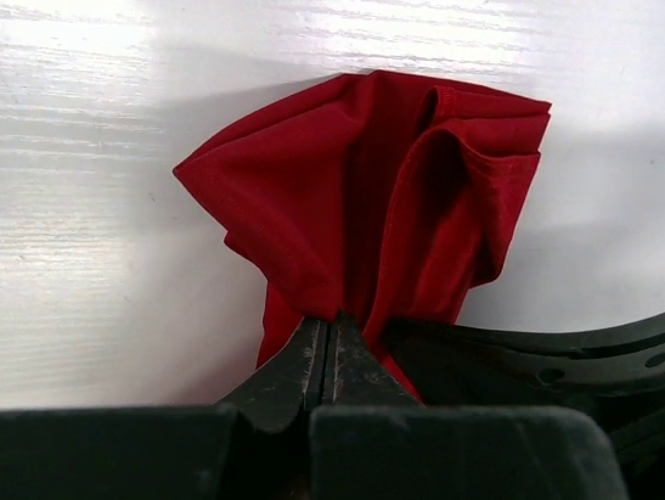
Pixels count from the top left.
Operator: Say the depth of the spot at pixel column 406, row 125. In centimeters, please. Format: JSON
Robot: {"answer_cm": 17.5}
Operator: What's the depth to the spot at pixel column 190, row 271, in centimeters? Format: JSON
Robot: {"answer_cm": 18.9}
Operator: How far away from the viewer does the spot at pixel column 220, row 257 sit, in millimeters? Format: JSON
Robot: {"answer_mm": 190}
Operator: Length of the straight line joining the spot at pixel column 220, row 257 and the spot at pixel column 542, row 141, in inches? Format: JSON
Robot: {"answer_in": 5.7}
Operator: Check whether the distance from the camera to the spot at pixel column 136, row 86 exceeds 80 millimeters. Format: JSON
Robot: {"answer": true}
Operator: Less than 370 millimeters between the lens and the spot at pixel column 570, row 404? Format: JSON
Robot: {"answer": true}
